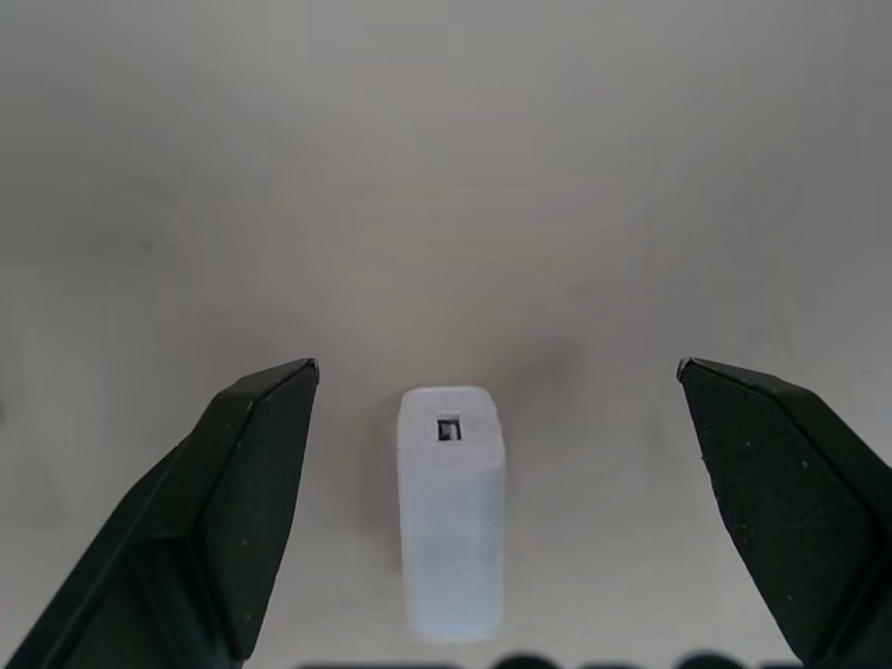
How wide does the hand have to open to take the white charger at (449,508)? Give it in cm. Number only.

2.1

